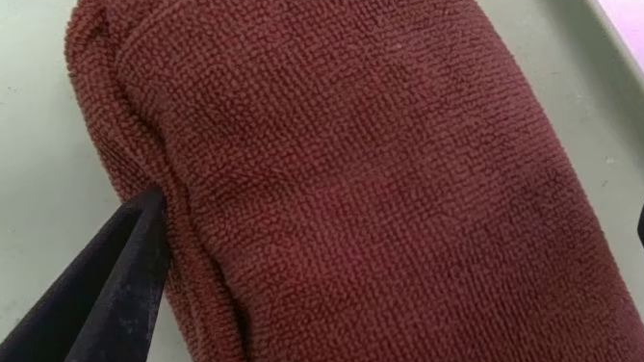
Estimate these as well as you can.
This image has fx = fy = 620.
The camera sees point x=292, y=152 at a depth of 102 mm.
Looking through the camera, the dark brown rolled plush towel at x=362, y=205 is about 102 mm away.
Seen from the camera, point x=326, y=74 lies at a depth of 102 mm.
From where the picture was taken, point x=587, y=124 is about 168 mm away.
The distance from the dark brown rolled plush towel at x=362, y=205 to point x=568, y=276 is 41 mm.
The vector from point x=191, y=330 to point x=203, y=110 has a length of 42 mm.
Point x=568, y=276 lies at roughly 109 mm from the camera.
